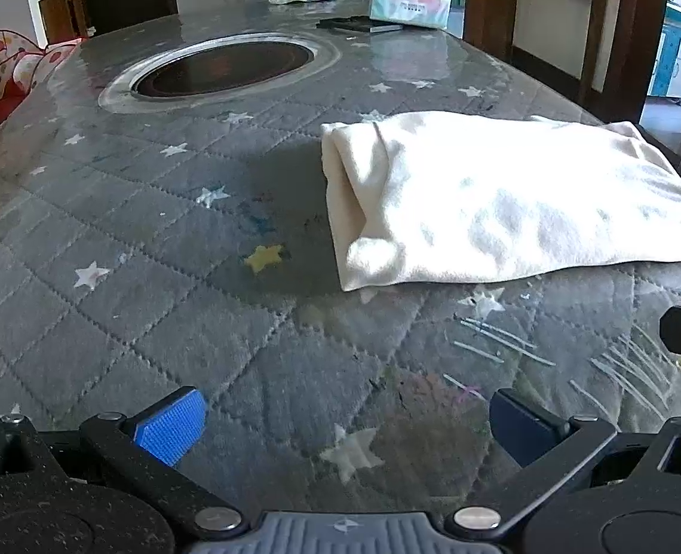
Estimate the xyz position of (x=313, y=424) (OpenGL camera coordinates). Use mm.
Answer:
(-11, -57, -166)

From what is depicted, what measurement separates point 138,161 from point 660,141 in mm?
2452

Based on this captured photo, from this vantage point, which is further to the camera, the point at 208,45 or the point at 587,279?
the point at 208,45

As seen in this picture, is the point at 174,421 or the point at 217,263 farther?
the point at 217,263

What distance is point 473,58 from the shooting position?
1.638 feet

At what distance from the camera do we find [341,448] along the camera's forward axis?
158mm

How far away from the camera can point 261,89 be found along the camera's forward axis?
432 mm

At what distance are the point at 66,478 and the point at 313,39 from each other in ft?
2.118

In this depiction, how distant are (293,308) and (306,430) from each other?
0.064 meters

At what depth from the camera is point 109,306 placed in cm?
21.3

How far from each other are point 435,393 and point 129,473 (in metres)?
0.130

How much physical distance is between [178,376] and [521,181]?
0.207 metres

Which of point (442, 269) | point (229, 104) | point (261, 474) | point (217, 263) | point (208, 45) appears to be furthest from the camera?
point (208, 45)

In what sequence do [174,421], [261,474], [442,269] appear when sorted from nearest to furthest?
[174,421] → [261,474] → [442,269]

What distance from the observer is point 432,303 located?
20.8 cm

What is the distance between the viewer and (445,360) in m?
0.185

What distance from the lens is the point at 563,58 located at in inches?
80.46

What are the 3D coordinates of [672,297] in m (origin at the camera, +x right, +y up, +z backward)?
(0.191, -0.011, -0.203)

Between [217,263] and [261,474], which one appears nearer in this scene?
[261,474]

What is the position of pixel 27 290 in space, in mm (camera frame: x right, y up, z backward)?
(-194, -7, -226)

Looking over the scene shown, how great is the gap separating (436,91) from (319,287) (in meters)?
0.286

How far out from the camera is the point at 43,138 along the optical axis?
40.3cm

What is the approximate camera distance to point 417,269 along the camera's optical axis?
0.644 ft
